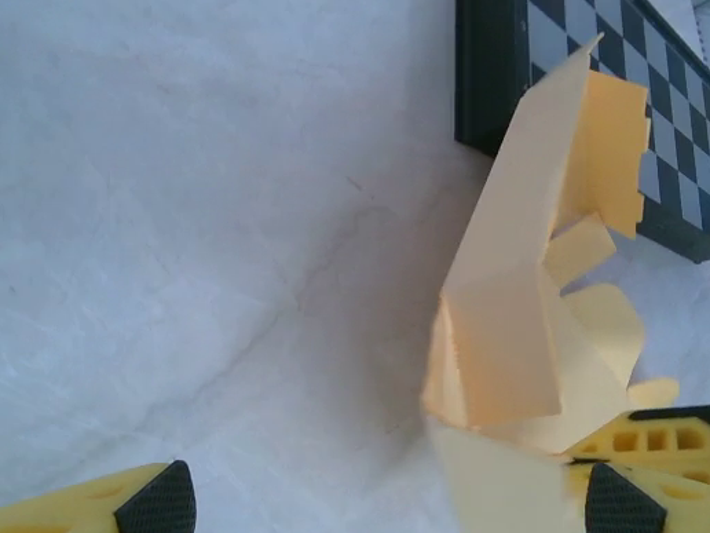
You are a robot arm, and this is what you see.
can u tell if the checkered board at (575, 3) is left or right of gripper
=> right
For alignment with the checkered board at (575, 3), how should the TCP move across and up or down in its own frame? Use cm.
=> 12.5 centimeters right and 8.6 centimeters up
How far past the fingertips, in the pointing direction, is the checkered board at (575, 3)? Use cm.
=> 33.0 centimeters
